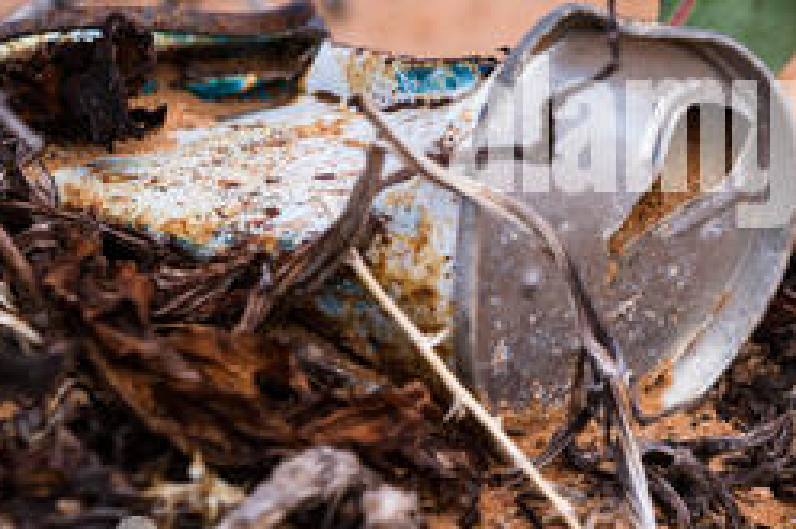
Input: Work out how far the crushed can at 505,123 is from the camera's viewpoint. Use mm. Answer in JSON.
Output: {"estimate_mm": 263}
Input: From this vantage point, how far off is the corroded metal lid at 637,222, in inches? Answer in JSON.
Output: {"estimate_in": 11.1}
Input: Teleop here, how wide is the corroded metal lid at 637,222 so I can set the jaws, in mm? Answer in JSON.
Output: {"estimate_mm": 50}
